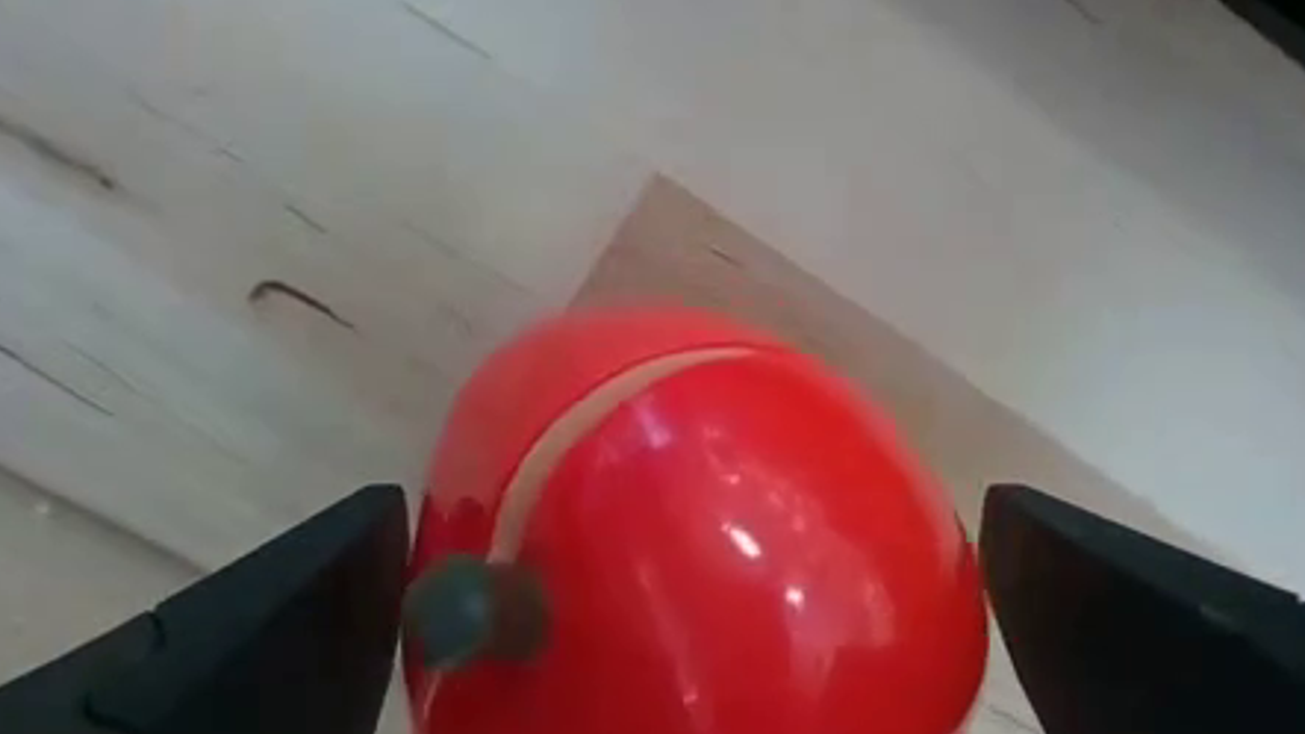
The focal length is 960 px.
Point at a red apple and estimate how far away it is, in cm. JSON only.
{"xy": [696, 605], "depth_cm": 7.7}
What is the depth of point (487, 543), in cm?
8.6
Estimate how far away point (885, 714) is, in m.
0.08
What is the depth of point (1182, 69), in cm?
11.4
